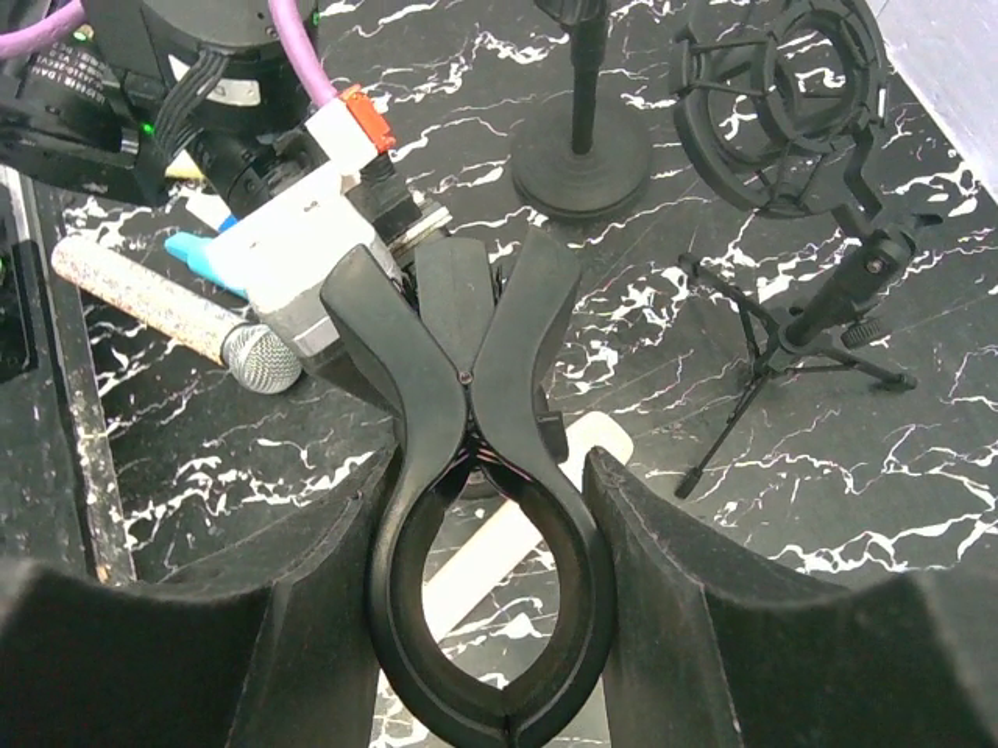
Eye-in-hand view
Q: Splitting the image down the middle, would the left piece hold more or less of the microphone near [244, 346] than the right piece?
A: more
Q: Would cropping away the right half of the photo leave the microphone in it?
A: yes
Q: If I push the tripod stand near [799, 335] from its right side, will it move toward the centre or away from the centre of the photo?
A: toward the centre
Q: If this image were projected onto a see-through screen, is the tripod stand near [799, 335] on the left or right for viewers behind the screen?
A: left
